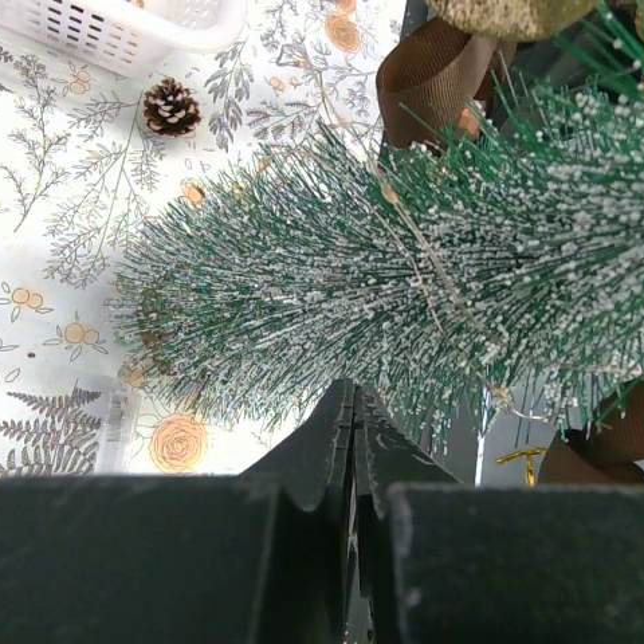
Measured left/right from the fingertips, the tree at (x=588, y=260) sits 5.2 centimetres to the right.
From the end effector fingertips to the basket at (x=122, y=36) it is 28.2 centimetres.
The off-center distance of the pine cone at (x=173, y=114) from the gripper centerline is 12.8 centimetres to the left.
